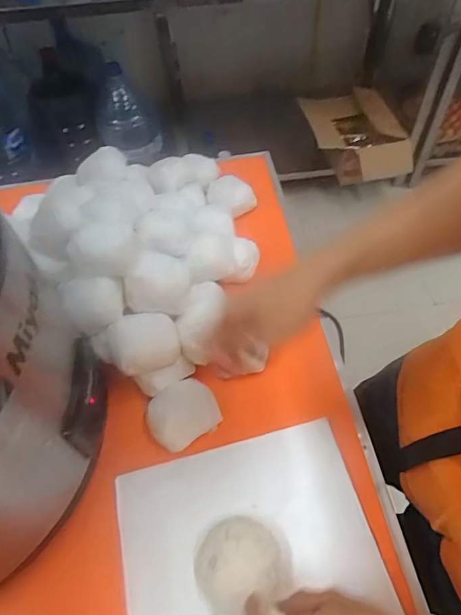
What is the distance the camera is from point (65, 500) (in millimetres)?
457

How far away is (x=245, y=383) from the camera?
0.56 metres

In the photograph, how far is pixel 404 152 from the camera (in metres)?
1.68

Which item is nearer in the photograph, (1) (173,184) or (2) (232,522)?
(2) (232,522)

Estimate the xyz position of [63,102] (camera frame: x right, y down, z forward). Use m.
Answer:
(-0.597, -0.735, 1.490)

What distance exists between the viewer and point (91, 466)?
18.68 inches

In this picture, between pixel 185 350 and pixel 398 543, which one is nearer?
pixel 398 543

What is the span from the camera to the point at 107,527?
55.7 centimetres

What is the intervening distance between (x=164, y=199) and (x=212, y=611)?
550mm

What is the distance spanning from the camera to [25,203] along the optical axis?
71.9 centimetres

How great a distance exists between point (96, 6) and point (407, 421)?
140.9 cm

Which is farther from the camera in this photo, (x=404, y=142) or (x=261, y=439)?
(x=404, y=142)

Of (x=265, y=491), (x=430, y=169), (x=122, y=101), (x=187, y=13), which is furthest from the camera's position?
(x=430, y=169)

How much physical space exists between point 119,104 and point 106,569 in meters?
1.48

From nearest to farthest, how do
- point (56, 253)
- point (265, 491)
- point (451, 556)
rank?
point (451, 556), point (265, 491), point (56, 253)

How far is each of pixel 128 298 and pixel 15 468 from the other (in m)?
0.22

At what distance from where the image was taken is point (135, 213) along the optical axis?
1.976 ft

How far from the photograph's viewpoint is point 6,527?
0.42 m

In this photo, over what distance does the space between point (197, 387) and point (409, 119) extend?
6.485ft

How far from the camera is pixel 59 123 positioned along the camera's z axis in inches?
63.54

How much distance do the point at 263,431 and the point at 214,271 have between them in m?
0.24

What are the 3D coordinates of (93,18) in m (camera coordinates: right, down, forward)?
(-0.470, -0.990, 1.415)

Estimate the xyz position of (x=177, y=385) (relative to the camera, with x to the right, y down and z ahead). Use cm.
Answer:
(-7.0, 10.2, 55.3)
